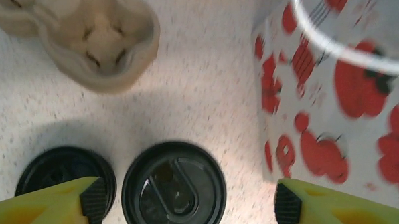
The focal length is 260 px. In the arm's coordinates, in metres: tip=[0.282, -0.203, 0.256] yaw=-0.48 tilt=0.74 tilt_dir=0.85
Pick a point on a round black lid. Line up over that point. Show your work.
Round black lid: pixel (173, 194)
Where the gripper would land: (156, 173)
Offset right in the image ~ 0.014 m
Offset up in the image ~ -0.016 m
Image right, in the arm's axes = (cos(yaw), sin(yaw)) = (cos(-0.48), sin(-0.48)) = (0.887, -0.462)
Image up, in the arm's axes = (-sin(yaw), cos(yaw)) = (0.462, 0.887)
Move = offset right * image right + offset up * image up = 0.014 * (0.887, -0.462) + (-0.016) * (0.462, 0.887) = (0.005, -0.021) m
New position = tip + move = (0.282, -0.203) + (0.005, -0.021) = (0.287, -0.224) m
Length of the move = sqrt(0.005**2 + (-0.021)**2) = 0.022 m
Lined up before moving (within 0.02 m)? 0.022 >= 0.02, so no
